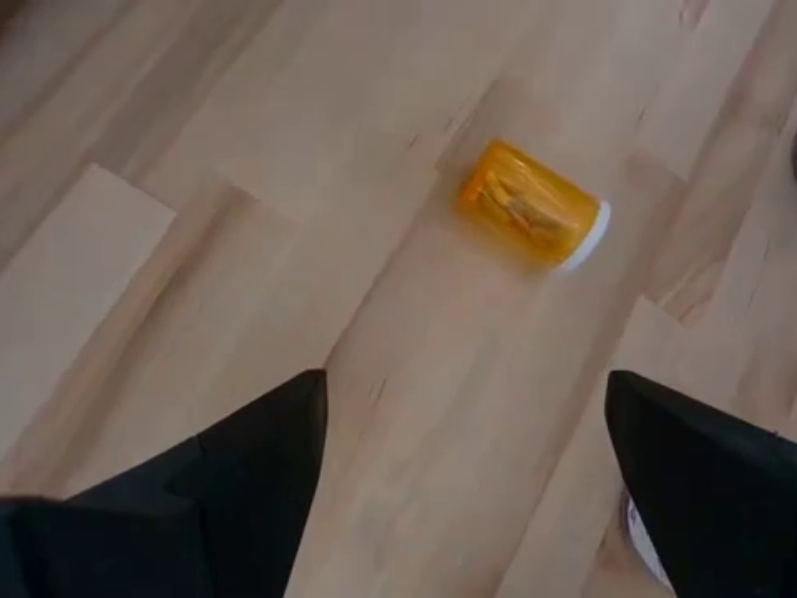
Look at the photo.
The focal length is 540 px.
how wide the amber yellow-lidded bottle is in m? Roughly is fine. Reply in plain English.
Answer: Just about 0.04 m.
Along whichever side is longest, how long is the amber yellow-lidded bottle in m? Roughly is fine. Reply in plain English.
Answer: 0.07 m.
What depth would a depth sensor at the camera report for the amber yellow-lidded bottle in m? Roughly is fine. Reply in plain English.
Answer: 0.26 m from the camera.
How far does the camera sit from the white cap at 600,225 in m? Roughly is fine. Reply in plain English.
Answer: It's 0.26 m away.
